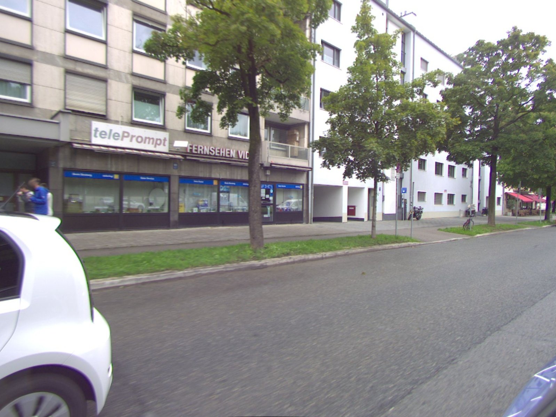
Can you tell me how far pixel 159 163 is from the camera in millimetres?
14254

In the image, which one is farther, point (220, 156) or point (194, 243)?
point (220, 156)

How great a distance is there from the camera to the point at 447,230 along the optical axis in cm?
1966

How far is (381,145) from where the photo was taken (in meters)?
12.3

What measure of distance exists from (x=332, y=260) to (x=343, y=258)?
0.58m

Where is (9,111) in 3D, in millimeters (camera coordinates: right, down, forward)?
(-8600, -2988, 10781)

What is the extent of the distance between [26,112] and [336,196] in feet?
57.6

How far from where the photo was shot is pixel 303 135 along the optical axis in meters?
20.4

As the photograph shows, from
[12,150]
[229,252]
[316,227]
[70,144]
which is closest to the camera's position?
[229,252]

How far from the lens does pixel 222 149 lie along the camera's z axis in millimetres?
16272

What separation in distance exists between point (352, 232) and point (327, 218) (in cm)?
727

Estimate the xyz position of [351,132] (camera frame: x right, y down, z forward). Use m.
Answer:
(2.89, -2.89, 13.62)

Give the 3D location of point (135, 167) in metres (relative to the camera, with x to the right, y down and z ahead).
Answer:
(-5.69, -1.56, 13.54)

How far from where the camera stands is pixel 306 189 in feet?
67.3

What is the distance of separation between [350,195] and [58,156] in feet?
63.0

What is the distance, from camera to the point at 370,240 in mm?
12927

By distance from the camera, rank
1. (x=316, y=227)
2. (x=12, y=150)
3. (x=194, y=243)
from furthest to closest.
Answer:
(x=316, y=227)
(x=12, y=150)
(x=194, y=243)

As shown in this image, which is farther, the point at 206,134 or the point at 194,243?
the point at 206,134

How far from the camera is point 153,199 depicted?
14.8 m

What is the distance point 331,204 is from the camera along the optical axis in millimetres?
23752

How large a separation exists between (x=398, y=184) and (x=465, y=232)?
1001 centimetres

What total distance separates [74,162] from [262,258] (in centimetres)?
801

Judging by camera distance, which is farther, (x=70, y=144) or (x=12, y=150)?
(x=12, y=150)
